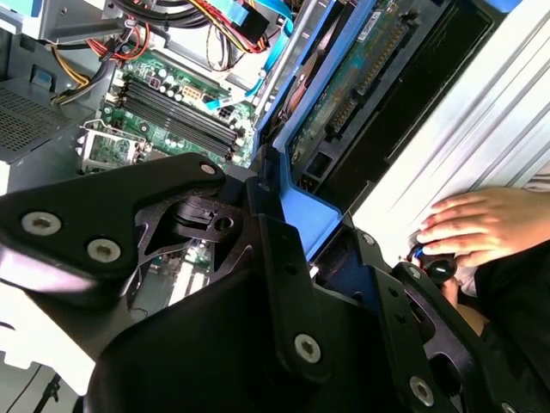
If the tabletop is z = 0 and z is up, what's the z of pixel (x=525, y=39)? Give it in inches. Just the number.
0.0
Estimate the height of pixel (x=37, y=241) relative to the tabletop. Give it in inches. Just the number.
13.7
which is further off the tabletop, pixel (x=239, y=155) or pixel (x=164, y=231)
pixel (x=164, y=231)
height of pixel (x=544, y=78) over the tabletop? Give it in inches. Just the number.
0.0
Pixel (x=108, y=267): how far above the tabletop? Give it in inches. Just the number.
13.7
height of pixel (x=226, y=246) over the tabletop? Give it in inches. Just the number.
12.1
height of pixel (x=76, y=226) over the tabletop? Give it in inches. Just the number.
13.4
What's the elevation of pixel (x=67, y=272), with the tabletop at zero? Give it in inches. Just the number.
13.8
